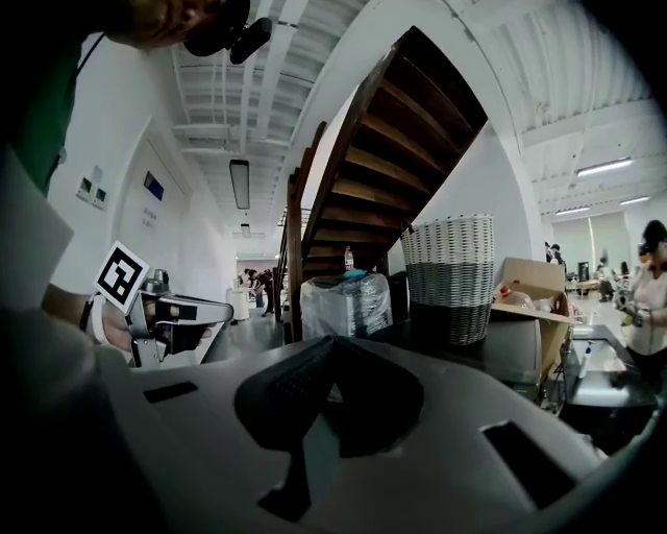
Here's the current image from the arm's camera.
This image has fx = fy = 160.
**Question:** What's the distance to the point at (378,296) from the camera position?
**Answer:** 105.8 cm

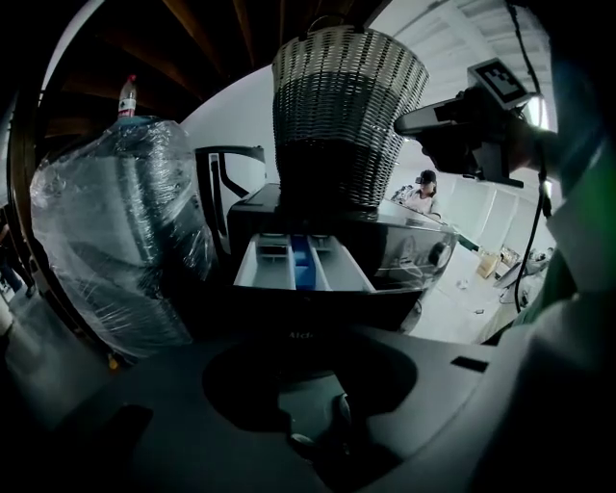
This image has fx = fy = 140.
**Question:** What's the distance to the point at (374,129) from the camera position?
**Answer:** 24.8 cm

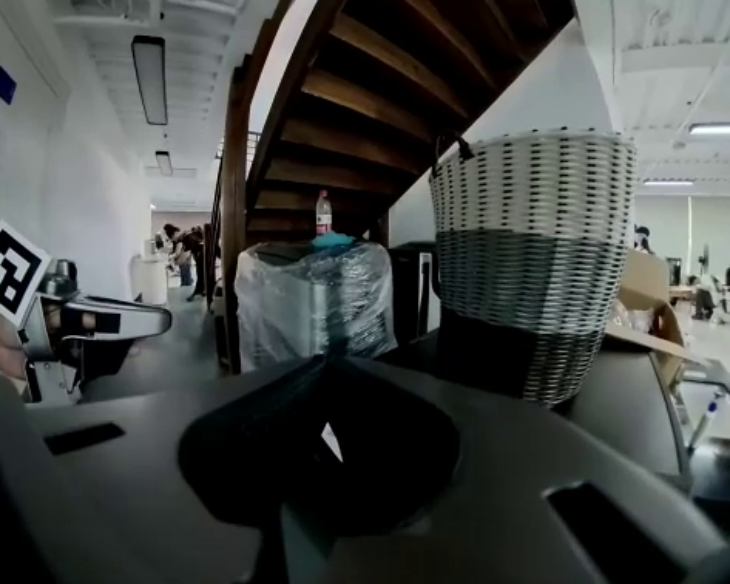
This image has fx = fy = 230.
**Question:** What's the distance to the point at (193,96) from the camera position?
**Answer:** 145.0 cm

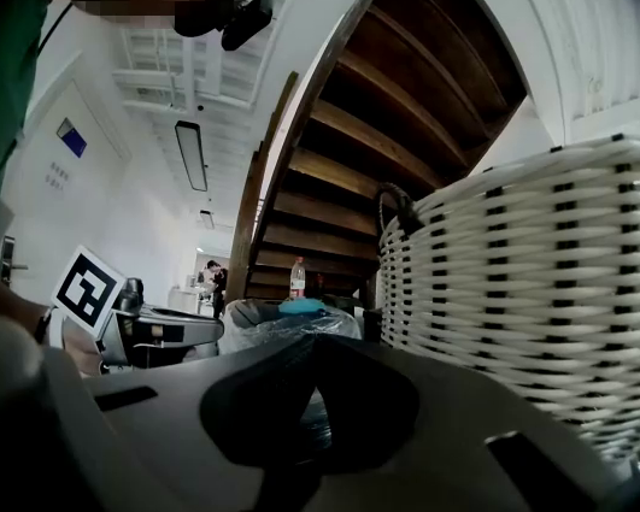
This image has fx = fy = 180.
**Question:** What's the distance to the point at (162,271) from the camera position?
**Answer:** 257.4 cm

